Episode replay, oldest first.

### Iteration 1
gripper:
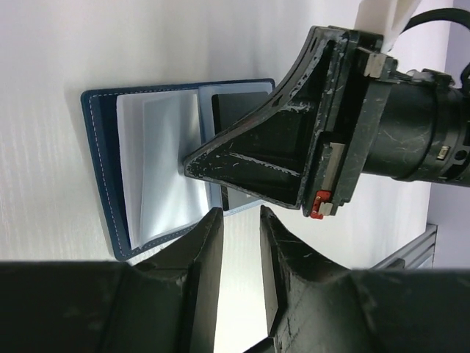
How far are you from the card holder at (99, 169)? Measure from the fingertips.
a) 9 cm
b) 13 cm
a)
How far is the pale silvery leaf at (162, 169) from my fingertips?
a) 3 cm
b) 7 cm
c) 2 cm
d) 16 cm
b)
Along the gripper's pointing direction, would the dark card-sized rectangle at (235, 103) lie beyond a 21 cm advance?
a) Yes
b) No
b)

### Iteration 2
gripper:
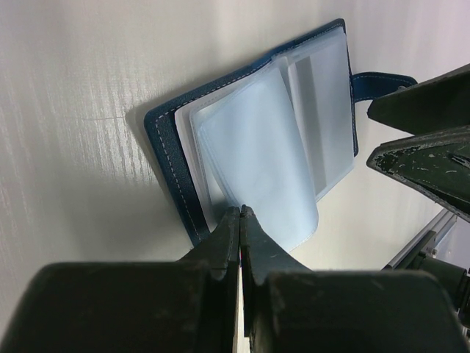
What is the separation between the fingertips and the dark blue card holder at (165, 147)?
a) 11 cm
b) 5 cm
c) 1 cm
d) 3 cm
b)
